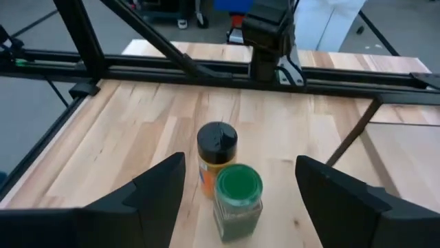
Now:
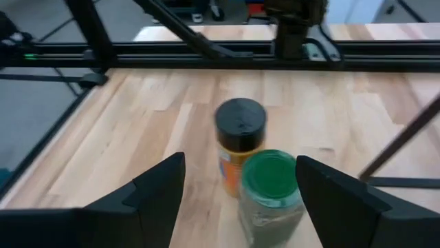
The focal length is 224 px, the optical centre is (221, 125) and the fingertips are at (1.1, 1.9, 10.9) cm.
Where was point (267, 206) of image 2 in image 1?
[233, 205]
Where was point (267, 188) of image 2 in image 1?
[234, 192]
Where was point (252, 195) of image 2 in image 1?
[223, 197]
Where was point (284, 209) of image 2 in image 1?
[246, 207]
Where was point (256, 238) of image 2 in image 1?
[225, 229]
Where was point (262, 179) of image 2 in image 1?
[230, 185]
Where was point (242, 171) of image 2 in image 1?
[216, 179]
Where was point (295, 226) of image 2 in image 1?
[256, 220]
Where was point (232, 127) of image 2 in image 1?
[210, 145]
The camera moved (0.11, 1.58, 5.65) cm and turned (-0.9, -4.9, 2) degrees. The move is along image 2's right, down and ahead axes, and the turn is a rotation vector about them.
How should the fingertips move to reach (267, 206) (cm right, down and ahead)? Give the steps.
Match in image 1: (233, 205)
Lens distortion: small
Corrected for the turn = (233, 205) rotated by (0.9, 4.9, -2) degrees = (255, 201)
Shift in x = 255 - 267 = -12 px
Pixels from centre = 255 - 221 = 34 px
Depth = (focal length * move right - pixels from centre * move ahead) / shift = (224 * 0.11 - 34 * 5.65) / (-12) = (24.64 - 192.1) / (-12) = -167.46 / (-12) = 14.0 cm
Right of the camera = (x - centre x) * depth / focal length = (267 - 221) * 14.0 / 224 = 2.9 cm
Down from the camera = (y - centre y) * depth / focal length = (206 - 125) * 14.0 / 224 = 5.1 cm
Offset = (right, down, depth) - fingertips = (2.9, 5.1, 14.0) - (1.1, 1.9, 10.9) = (1.8, 3.2, 3.1) cm
Would closing now pinch that exact spot? no
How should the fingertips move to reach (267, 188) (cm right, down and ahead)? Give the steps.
Match in image 1: (234, 192)
Lens distortion: small, but there's too little parallax to triangulate reliably
Estimated depth ≈ 14.5 cm
Right of the camera = (x - centre x) * depth / focal length = (267 - 221) * 14.5 / 224 = 3.0 cm
Down from the camera = (y - centre y) * depth / focal length = (188 - 125) * 14.5 / 224 = 4.1 cm
Offset = (right, down, depth) - fingertips = (3.0, 4.1, 14.5) - (1.1, 1.9, 10.9) = (1.9, 2.2, 3.6) cm
Would closing now pinch that exact spot? no
